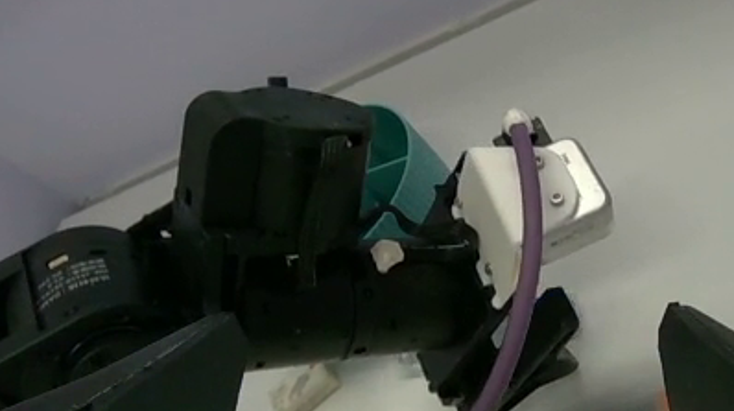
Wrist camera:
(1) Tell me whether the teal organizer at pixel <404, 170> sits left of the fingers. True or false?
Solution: true
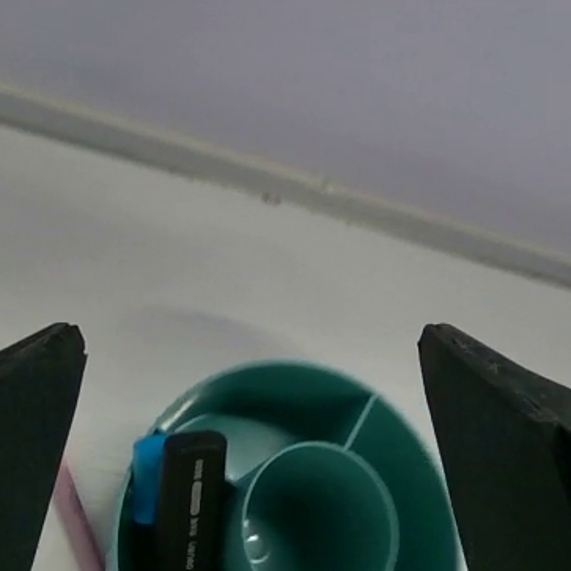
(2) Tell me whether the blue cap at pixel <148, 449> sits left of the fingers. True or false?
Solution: true
